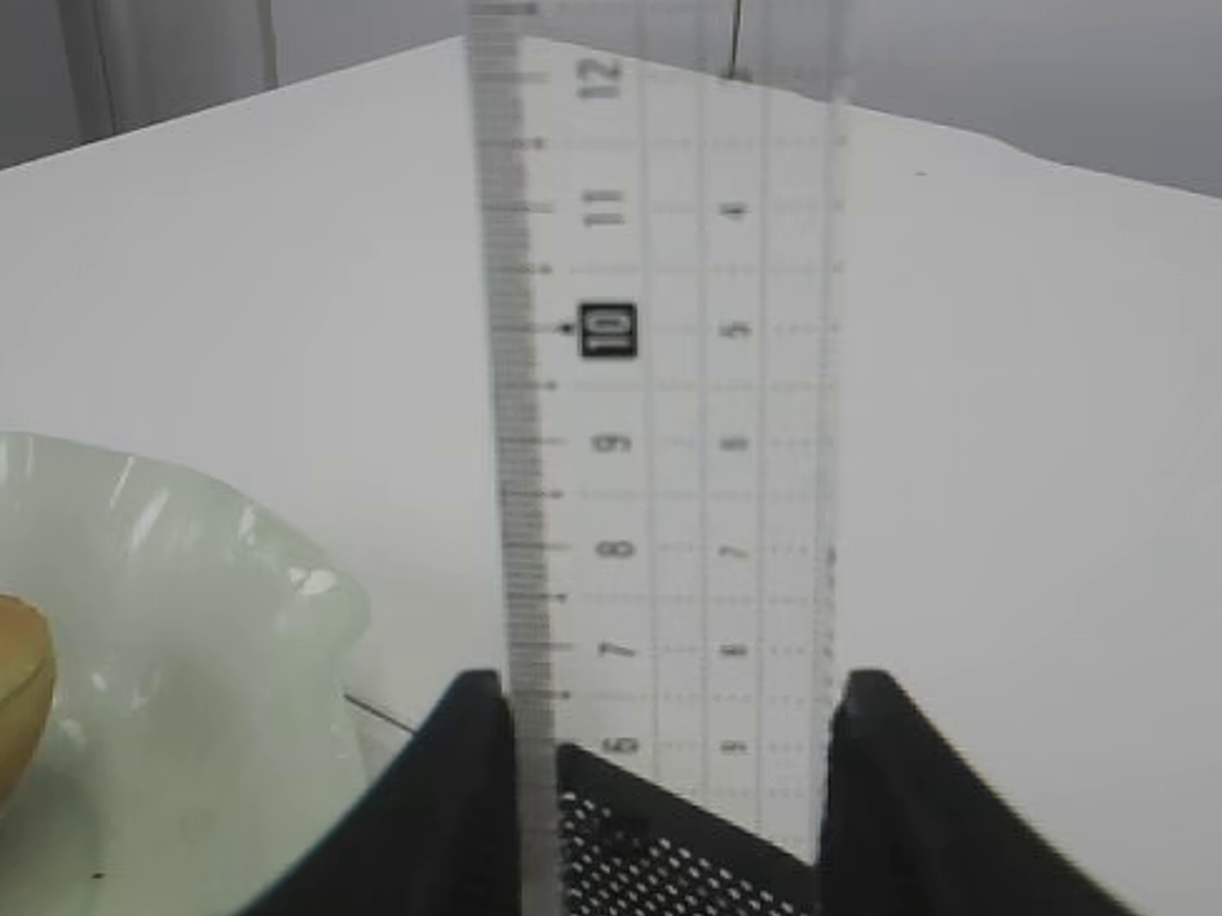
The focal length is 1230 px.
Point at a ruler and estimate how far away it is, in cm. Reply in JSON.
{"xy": [653, 46], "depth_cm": 10.4}
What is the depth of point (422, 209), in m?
0.648
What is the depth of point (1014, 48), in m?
0.828
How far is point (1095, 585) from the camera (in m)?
0.397
